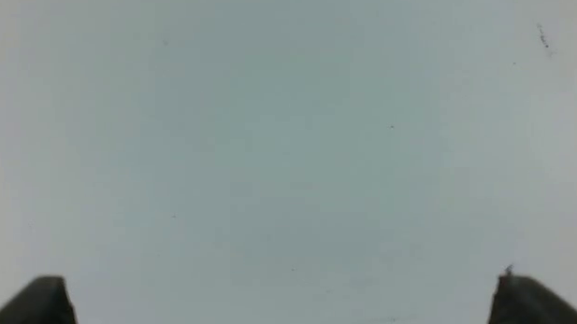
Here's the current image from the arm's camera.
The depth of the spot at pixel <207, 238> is 29.8 centimetres.
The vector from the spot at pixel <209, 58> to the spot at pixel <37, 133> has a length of 8.0 centimetres.
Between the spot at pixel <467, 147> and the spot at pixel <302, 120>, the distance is 6.5 centimetres.
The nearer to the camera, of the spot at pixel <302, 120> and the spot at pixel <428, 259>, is the spot at pixel <428, 259>.
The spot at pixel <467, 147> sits 30.7 centimetres from the camera.
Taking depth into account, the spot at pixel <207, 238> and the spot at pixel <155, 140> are 5.9 centimetres apart.
